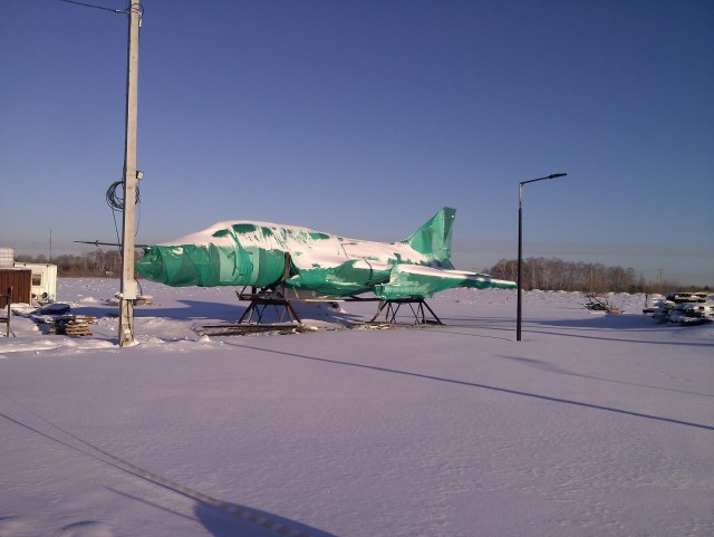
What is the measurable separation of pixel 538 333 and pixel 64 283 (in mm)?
74322

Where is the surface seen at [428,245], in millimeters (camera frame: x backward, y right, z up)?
(-26859, 3532, 1150)

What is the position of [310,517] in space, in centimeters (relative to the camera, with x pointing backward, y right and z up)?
(-423, -36, -192)

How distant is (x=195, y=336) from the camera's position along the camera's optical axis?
19.4m

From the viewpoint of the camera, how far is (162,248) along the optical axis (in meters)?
16.3

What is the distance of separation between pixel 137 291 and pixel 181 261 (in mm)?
1502

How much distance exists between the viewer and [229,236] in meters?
18.1

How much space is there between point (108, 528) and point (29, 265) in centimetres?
3686

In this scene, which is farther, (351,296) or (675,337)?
(351,296)

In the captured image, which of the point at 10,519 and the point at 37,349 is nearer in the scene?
the point at 10,519

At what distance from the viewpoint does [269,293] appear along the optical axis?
808 inches

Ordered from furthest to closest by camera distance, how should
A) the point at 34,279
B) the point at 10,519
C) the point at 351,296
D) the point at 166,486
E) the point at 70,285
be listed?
1. the point at 70,285
2. the point at 34,279
3. the point at 351,296
4. the point at 166,486
5. the point at 10,519

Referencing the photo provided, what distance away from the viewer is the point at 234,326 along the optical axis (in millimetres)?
19516

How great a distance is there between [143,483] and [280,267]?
14.6 m

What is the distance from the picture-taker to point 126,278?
15336 millimetres

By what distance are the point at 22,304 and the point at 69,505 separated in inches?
1200

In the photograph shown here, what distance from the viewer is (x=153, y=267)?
16203 millimetres

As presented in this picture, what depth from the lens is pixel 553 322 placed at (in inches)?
1112

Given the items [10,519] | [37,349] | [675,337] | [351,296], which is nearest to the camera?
[10,519]

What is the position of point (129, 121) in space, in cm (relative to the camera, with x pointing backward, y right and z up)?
(-1541, -640, 415)

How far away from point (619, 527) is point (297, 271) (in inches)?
637

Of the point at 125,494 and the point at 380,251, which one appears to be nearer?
the point at 125,494

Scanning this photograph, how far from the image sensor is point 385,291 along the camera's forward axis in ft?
73.9
